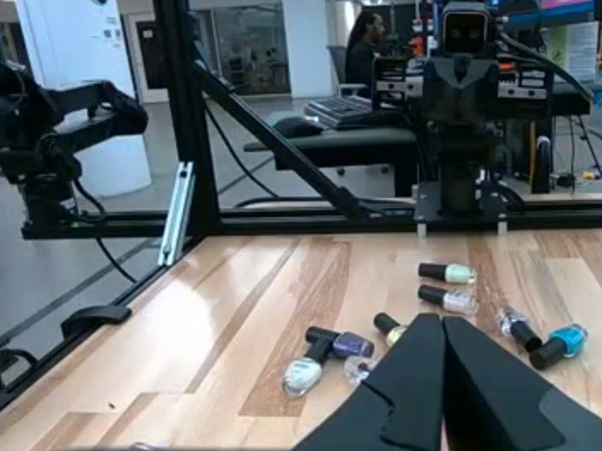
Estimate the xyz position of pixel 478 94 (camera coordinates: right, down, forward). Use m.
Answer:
(0.172, -0.127, 0.522)

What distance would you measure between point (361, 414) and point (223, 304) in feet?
1.75

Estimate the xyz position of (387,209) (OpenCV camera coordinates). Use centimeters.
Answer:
(12.5, -2.3, 77.9)

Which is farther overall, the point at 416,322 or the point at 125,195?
the point at 125,195

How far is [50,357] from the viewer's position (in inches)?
20.58

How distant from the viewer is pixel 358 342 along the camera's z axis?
0.46 meters

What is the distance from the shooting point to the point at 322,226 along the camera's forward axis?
780 millimetres

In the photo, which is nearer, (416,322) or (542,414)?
(542,414)

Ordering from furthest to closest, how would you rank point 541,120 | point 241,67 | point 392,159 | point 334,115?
point 241,67
point 334,115
point 392,159
point 541,120

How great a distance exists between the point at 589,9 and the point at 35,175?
36.72 inches

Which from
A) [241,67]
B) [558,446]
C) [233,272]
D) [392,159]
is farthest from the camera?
[241,67]

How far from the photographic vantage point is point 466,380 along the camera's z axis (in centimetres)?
7.8

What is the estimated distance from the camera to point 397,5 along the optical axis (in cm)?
485.3

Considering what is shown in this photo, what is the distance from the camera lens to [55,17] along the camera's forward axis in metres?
4.16

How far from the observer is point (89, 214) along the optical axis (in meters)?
0.91

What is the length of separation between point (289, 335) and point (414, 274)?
17.8cm

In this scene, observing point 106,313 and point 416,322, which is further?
point 106,313

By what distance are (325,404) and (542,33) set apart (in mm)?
975

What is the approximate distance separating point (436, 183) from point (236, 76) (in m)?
4.71

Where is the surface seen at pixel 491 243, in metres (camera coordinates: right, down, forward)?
(0.241, 0.022, 0.672)

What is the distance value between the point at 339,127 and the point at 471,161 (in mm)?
571

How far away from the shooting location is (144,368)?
486mm

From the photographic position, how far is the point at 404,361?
0.264 feet
